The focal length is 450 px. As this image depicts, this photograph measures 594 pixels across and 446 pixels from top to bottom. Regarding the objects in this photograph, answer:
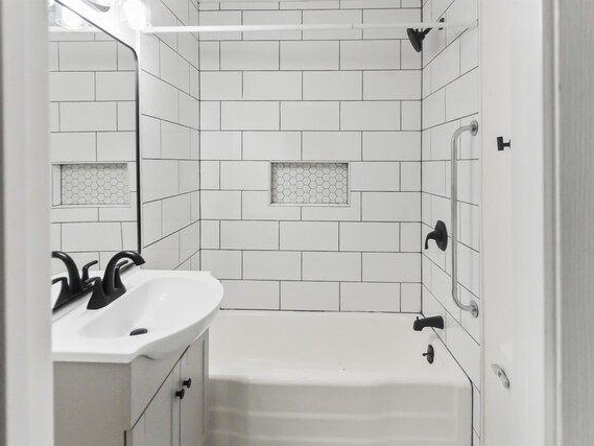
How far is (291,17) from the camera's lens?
8.85ft

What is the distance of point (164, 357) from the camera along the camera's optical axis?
125 centimetres

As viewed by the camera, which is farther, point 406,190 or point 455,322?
point 406,190

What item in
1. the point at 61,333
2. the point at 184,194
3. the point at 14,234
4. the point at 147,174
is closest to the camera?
the point at 14,234

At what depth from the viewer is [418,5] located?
262 cm

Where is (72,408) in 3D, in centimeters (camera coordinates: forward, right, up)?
(107, -53, -44)

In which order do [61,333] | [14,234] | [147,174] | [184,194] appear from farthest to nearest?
1. [184,194]
2. [147,174]
3. [61,333]
4. [14,234]

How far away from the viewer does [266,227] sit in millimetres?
2765

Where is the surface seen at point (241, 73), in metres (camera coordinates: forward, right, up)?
(2.70, -0.33, 0.89)

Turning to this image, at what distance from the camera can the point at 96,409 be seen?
107 cm

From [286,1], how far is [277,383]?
2133 mm

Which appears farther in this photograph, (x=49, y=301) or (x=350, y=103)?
(x=350, y=103)

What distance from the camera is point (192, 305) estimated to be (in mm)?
1602

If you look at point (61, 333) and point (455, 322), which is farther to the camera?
point (455, 322)

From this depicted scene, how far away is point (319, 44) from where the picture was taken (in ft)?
8.69

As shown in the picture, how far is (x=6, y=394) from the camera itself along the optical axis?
0.36 meters

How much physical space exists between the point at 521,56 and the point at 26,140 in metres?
0.54

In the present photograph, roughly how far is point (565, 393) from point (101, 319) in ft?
3.98

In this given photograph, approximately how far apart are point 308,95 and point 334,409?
1.73m

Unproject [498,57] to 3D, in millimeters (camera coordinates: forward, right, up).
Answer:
(1498, 671, 549)

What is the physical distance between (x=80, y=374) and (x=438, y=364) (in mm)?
1679

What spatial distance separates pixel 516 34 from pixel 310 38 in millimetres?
2246

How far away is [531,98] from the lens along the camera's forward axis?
1.68 ft
